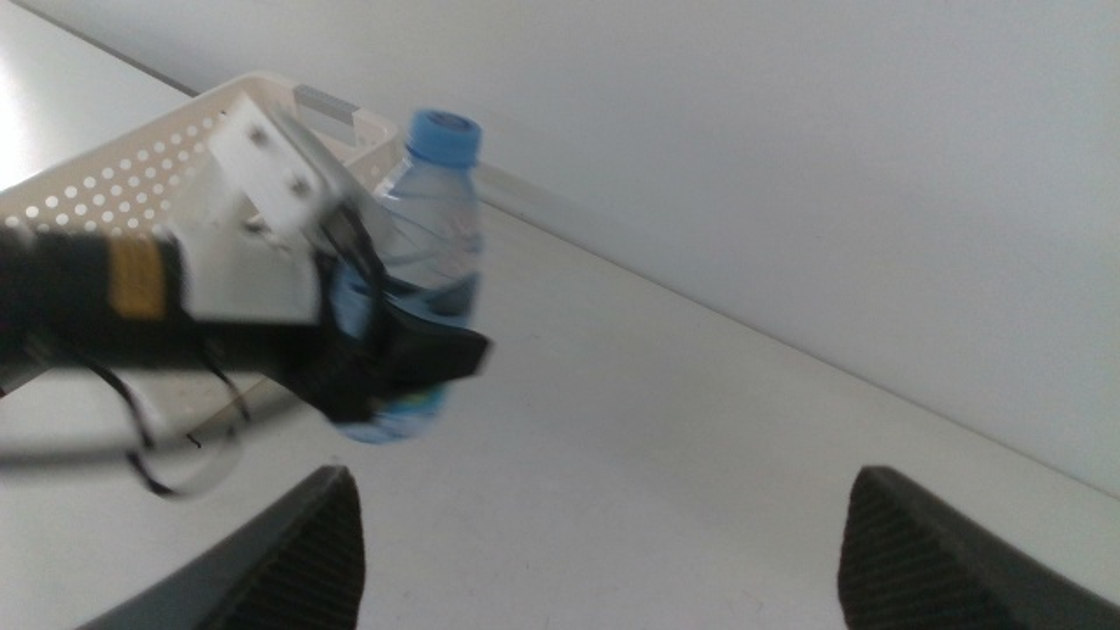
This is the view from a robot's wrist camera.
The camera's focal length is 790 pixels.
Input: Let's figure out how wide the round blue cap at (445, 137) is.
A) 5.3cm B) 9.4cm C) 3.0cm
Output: C
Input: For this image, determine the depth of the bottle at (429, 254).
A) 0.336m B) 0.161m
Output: A
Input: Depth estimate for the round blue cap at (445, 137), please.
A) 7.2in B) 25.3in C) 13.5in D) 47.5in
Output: C
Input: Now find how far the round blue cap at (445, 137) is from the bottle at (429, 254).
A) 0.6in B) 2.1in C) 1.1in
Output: B
